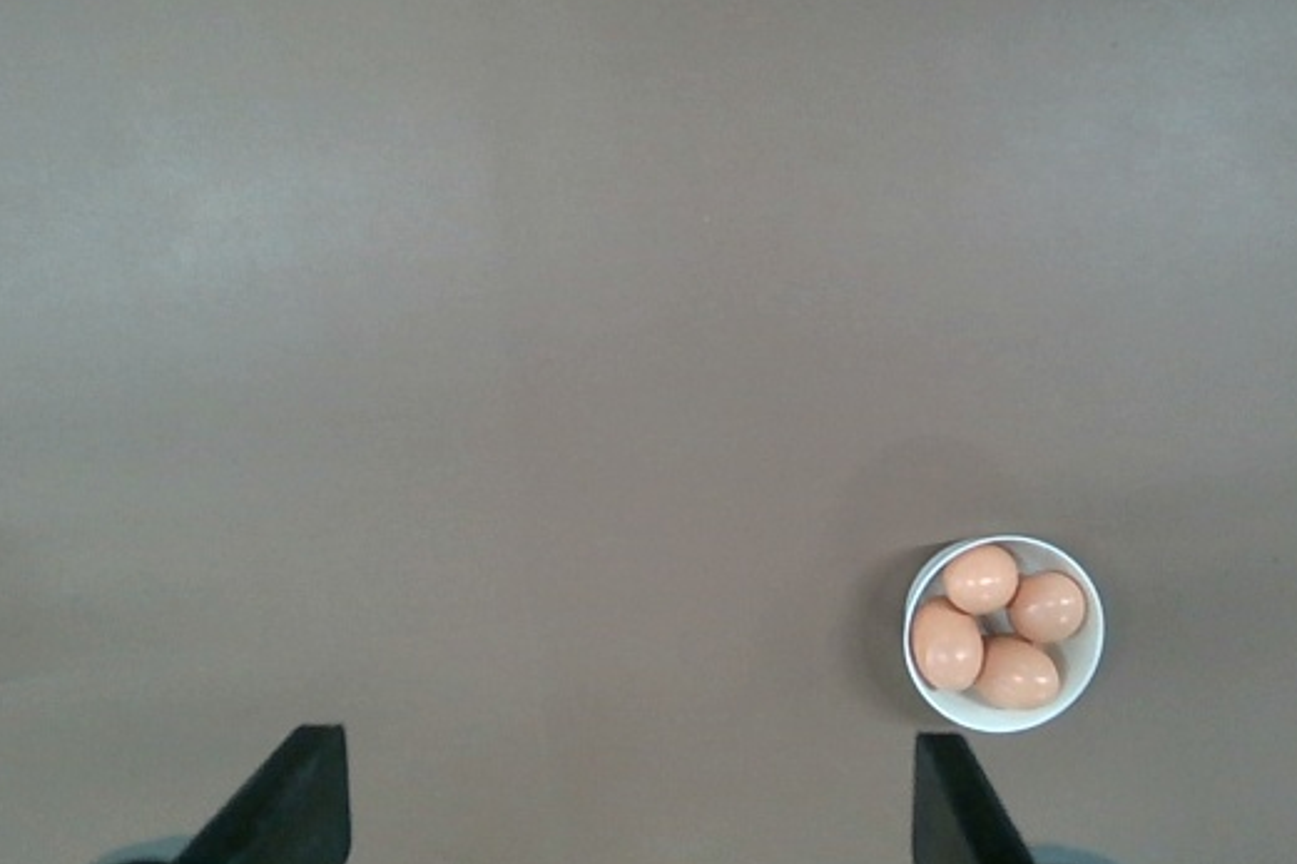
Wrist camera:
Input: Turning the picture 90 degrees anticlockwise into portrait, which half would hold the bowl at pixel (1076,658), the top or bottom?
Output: top
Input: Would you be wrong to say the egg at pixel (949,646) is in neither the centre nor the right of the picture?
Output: yes
